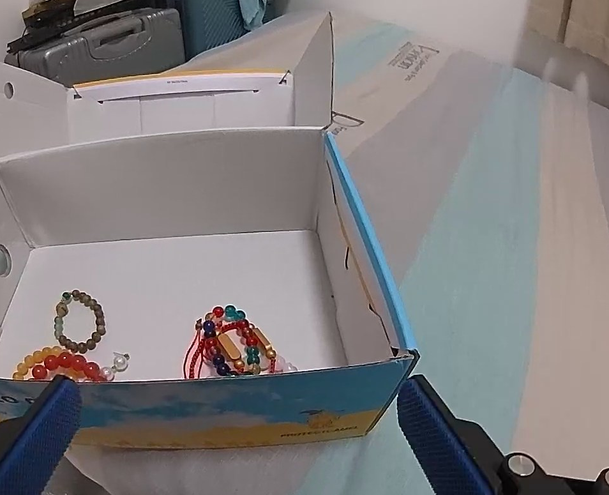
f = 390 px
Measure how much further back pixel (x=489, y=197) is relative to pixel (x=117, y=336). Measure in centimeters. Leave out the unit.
21.8
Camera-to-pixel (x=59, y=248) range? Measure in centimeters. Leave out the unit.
37.5
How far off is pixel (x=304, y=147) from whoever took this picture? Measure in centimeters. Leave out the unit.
35.4
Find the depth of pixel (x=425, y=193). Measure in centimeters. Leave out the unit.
50.8
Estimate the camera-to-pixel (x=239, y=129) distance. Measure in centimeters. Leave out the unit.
33.4
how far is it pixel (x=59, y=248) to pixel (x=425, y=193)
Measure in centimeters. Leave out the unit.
45.8
